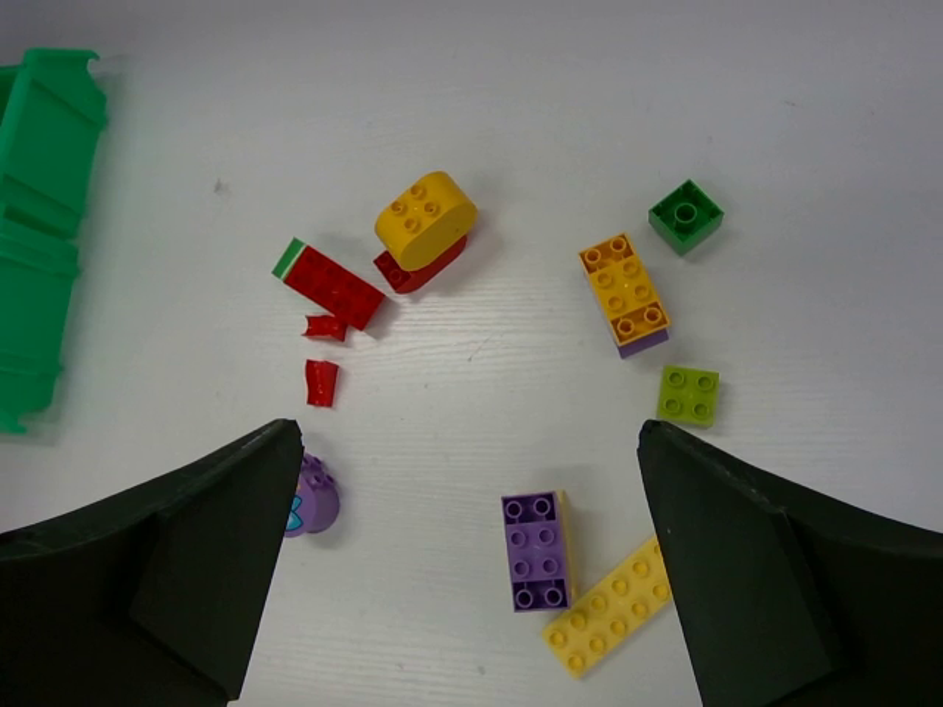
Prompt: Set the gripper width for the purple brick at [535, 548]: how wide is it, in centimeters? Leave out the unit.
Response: 3.1

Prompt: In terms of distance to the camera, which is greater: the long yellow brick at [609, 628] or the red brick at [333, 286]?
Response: red brick

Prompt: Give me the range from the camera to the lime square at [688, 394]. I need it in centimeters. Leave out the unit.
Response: 33.4

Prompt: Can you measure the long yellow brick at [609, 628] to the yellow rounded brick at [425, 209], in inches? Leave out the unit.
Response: 10.6

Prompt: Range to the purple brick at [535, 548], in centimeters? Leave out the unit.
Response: 32.1

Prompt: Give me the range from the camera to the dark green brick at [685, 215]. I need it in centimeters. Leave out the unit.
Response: 35.9

